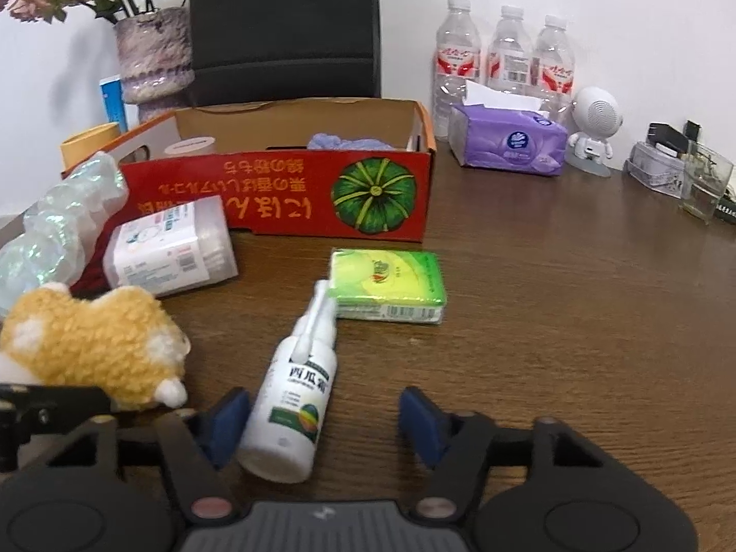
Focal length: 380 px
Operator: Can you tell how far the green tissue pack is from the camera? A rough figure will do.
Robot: 21 centimeters.
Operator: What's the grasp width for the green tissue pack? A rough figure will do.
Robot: 6 centimeters.
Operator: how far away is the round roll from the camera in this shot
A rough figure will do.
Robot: 35 centimeters.
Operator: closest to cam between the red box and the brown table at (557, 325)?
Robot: The brown table.
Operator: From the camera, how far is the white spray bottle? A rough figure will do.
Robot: 14 centimeters.
